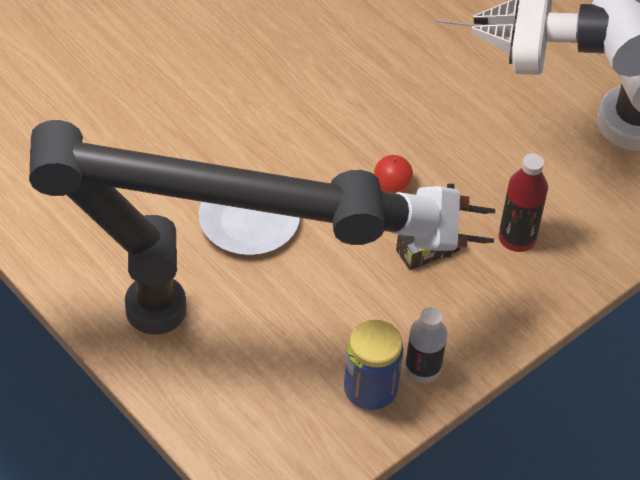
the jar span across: 0.07 m
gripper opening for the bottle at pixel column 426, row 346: 0.05 m
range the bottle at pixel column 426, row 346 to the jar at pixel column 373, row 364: 0.09 m
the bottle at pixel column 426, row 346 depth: 2.40 m
